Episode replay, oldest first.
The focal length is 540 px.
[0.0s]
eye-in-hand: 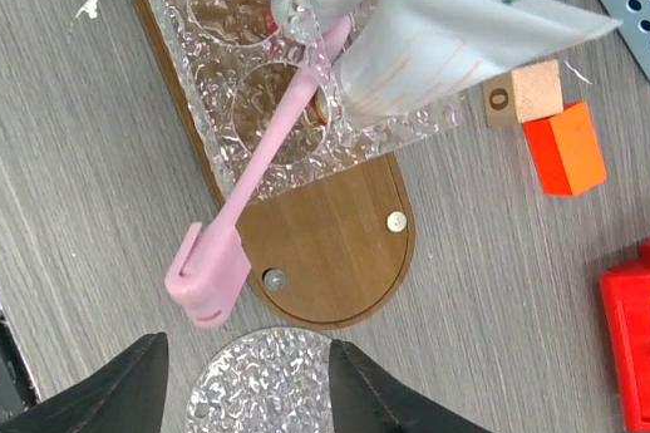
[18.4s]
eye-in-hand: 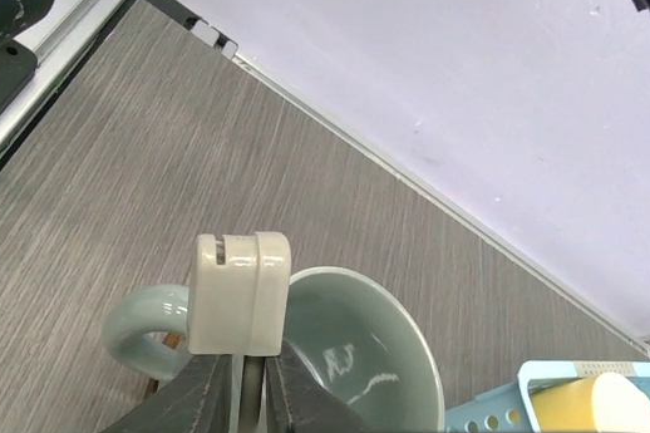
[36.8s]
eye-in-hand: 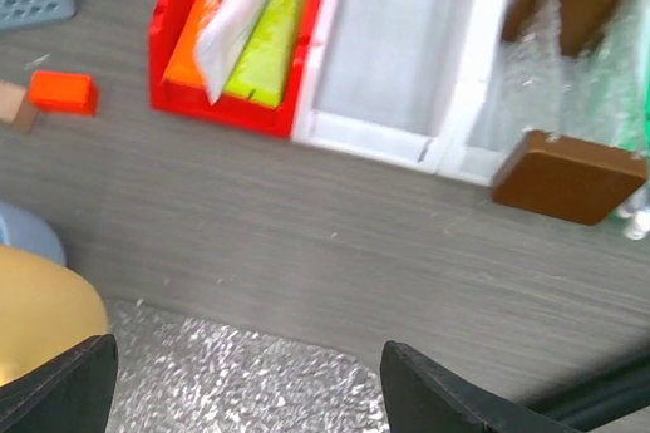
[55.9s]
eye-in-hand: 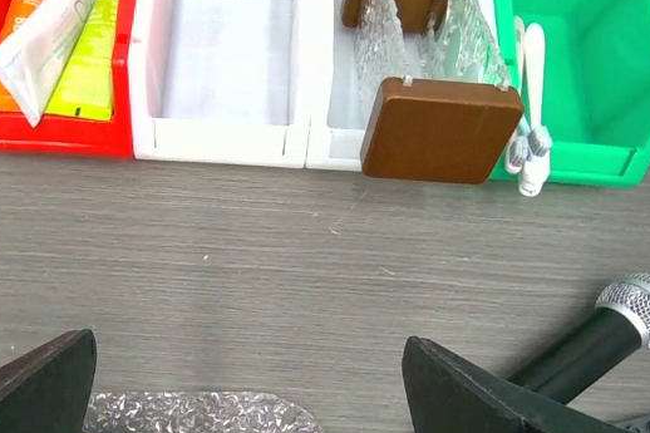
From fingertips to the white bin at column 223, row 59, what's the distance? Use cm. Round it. 35cm
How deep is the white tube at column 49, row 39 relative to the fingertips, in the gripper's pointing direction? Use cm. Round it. 28cm
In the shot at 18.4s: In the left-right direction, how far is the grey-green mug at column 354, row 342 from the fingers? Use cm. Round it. right: 5cm
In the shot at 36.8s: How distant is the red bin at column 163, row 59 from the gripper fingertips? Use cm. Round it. 34cm
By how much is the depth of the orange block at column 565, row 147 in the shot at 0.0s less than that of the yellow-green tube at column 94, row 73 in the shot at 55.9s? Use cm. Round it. 6cm
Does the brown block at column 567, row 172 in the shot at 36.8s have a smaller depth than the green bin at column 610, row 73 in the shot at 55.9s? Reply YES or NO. YES
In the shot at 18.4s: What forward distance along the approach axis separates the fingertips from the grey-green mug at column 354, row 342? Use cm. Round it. 6cm
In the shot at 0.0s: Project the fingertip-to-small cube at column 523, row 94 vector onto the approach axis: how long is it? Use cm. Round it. 19cm
